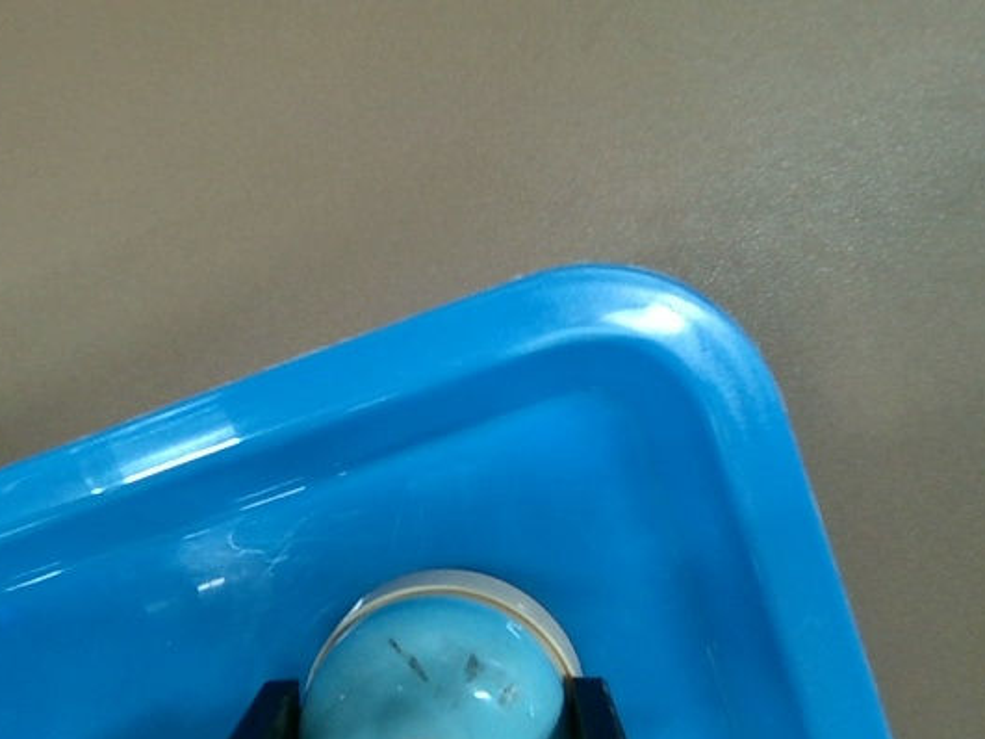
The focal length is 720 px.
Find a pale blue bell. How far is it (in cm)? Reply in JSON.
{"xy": [434, 715], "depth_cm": 13.3}
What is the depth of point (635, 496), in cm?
16.6
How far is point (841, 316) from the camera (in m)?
0.16
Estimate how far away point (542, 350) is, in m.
0.14
